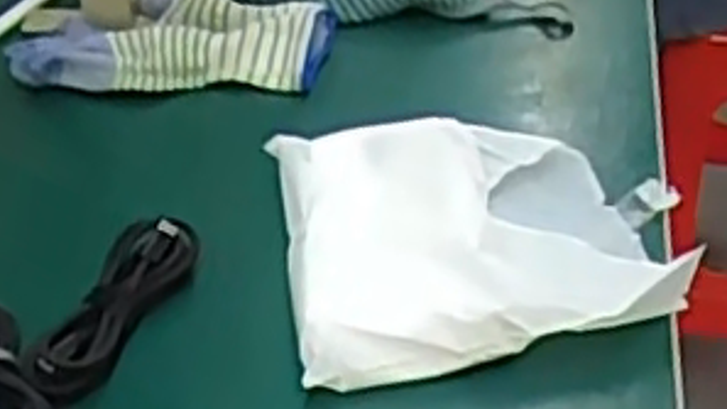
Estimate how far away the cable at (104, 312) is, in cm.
61.1
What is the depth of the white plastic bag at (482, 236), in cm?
64.0
